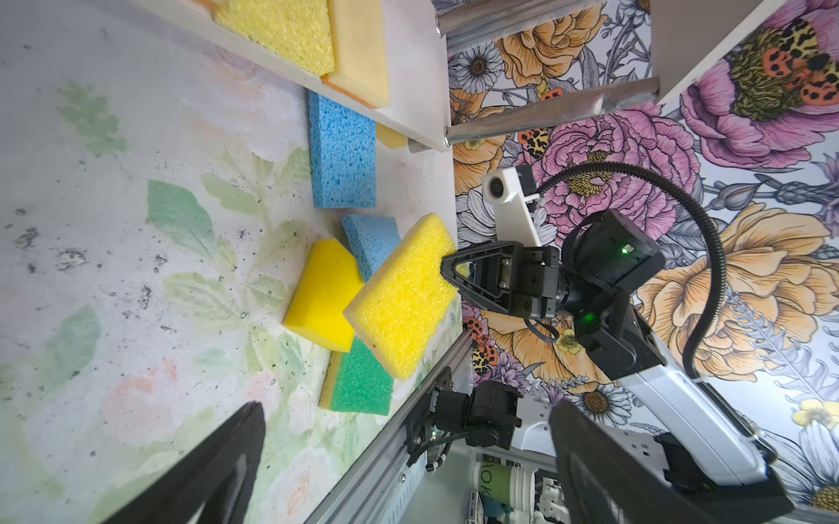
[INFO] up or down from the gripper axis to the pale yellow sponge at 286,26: up
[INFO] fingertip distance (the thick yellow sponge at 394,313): 13 cm
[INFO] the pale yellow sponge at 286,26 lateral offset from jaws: 7 cm left
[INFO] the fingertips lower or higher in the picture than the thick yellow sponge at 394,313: lower
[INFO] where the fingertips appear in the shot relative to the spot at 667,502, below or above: above
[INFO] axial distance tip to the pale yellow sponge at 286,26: 15 cm
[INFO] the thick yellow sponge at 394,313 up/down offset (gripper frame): 5 cm down
